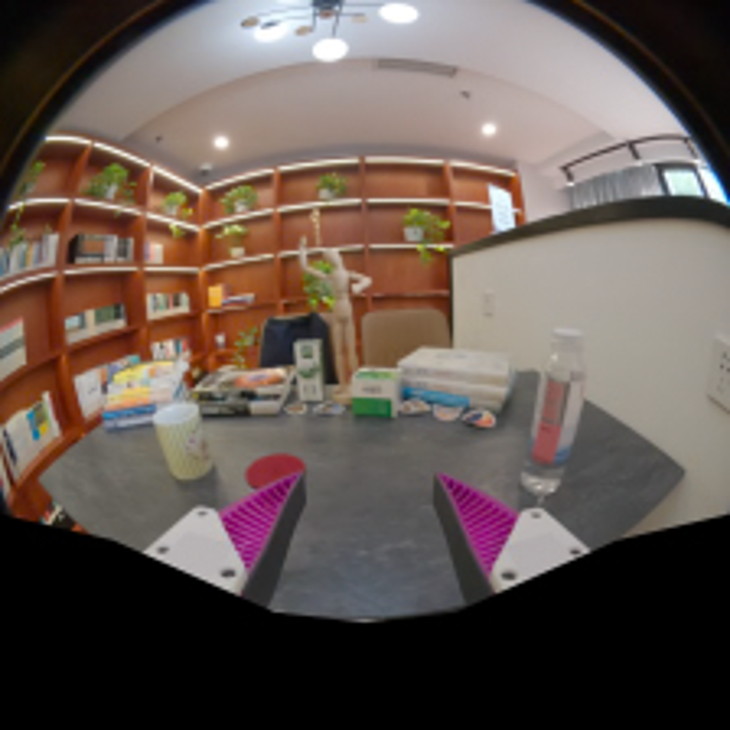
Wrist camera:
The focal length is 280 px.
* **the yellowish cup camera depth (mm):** 284
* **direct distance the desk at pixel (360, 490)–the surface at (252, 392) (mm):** 325
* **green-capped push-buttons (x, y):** no green-capped push-buttons in view
